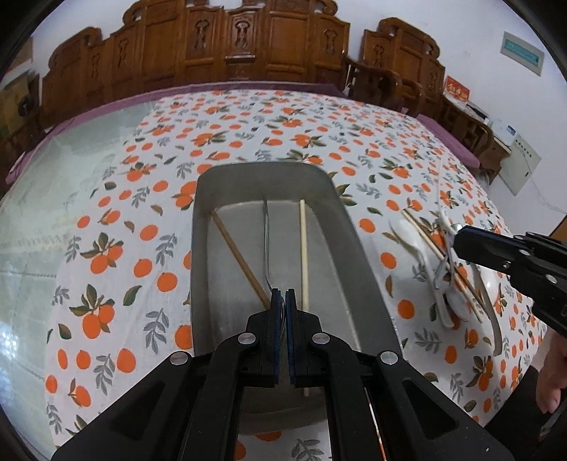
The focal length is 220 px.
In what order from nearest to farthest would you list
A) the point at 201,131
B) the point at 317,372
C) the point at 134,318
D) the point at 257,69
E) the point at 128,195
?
1. the point at 317,372
2. the point at 134,318
3. the point at 128,195
4. the point at 201,131
5. the point at 257,69

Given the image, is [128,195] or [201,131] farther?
[201,131]

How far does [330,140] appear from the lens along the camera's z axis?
1.156 feet

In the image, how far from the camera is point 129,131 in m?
0.328

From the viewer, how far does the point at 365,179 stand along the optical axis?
296 mm

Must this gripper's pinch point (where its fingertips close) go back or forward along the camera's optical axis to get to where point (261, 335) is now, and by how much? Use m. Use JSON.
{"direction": "back", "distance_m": 0.046}

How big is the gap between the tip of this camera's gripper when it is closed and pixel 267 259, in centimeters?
7.1

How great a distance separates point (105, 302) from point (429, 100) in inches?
71.62

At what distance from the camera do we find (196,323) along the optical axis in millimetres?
124

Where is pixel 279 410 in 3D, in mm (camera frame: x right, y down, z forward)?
(-3, 124, 125)

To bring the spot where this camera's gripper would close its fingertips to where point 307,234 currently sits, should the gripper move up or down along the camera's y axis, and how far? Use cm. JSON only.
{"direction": "up", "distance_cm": 4.2}

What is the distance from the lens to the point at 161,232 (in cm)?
20.3

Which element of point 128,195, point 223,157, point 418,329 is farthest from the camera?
point 223,157

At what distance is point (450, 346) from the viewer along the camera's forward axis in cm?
16.1

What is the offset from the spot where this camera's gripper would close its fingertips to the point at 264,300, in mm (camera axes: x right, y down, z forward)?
(-15, 14, 44)

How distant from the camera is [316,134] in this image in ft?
1.176

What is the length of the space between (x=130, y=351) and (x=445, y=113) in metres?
1.837

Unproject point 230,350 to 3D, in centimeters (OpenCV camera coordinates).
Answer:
(-1.9, 4.0, 7.1)

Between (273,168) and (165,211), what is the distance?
0.424ft

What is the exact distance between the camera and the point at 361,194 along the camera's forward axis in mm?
274

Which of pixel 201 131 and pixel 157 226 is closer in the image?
pixel 157 226

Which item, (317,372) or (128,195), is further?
(128,195)

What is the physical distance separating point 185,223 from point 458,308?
0.326 m

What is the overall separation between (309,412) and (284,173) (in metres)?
0.215

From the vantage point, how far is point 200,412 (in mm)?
42

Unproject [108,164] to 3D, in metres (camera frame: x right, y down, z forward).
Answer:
(-0.293, -0.129, 0.262)

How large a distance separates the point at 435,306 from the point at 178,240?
0.281 metres
